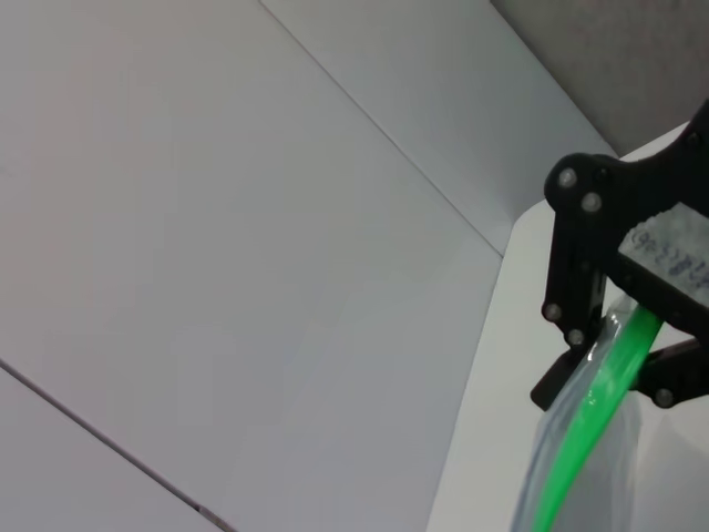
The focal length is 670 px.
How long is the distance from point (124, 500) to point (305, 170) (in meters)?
0.27

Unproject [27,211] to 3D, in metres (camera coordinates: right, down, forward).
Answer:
(-0.180, -0.033, 0.383)

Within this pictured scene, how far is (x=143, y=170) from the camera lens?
438 millimetres

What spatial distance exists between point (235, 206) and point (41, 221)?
0.425 feet

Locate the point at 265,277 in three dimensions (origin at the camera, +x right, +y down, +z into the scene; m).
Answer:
(-0.057, 0.006, 0.467)

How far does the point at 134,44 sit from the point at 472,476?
1.247ft

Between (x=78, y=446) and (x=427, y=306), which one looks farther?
(x=427, y=306)

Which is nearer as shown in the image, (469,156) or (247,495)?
(247,495)

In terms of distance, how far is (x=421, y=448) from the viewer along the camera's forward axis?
51.0cm

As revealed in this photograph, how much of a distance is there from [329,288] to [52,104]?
0.722ft

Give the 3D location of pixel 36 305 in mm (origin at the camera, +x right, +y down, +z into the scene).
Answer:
(-168, 20, 368)

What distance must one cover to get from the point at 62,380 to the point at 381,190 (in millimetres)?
309

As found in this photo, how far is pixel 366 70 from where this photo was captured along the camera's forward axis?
602 mm

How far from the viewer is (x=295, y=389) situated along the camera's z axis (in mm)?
453

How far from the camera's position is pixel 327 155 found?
54.9 centimetres

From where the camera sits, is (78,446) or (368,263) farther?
(368,263)

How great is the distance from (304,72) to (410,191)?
0.14 m

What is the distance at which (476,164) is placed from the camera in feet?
2.17

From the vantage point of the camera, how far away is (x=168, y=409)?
0.39 meters

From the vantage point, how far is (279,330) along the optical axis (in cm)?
46.0

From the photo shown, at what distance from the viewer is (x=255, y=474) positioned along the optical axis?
415 mm
